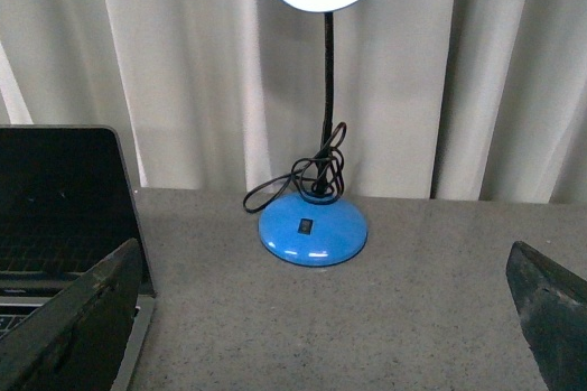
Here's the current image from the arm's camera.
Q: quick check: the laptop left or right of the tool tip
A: left
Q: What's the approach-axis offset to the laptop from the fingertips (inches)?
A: 10.0 in
